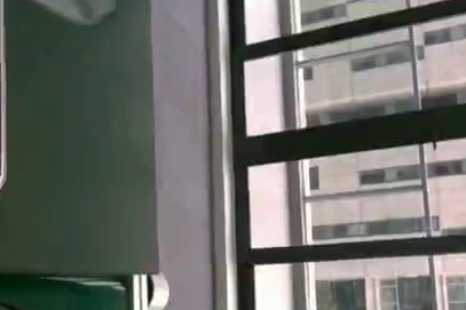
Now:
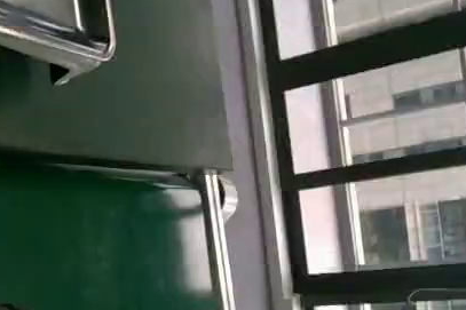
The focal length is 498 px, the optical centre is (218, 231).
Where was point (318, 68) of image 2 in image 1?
[286, 141]
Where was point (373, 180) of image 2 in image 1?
[330, 261]
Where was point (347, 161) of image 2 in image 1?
[307, 236]
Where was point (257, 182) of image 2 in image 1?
[212, 254]
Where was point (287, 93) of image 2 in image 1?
[251, 168]
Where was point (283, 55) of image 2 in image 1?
[249, 132]
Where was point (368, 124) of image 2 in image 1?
[331, 200]
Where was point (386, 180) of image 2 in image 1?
[342, 261]
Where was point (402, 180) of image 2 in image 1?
[361, 256]
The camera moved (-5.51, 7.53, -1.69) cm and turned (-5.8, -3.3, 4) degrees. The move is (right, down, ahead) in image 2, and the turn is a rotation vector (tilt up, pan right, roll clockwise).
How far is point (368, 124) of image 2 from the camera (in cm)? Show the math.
Same point in image 1: (331, 200)
Lens distortion: small
Without the rotation = (331, 200) rotated by (5.8, 3.3, -4) degrees = (359, 139)
Parallax in y = 139 − 124 = 15 px
Pixels from centre = 139 − 231 = -92 px
Depth = (focal length × move down − pixels from centre × move ahead) / parallax = (498 × 7.53 − (-92) × (-1.69)) / 15 = (3749.94 − 155.48) / 15 = 3594.46 / 15 = 239.6 cm
